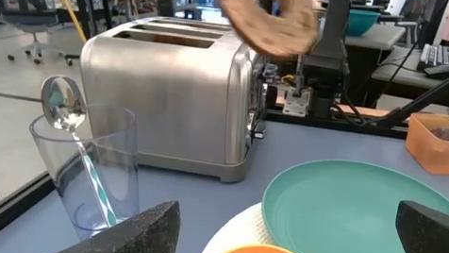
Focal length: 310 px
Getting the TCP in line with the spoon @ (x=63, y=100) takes 0.191m to the left and 0.017m up.
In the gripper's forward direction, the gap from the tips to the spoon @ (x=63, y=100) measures 0.182m.
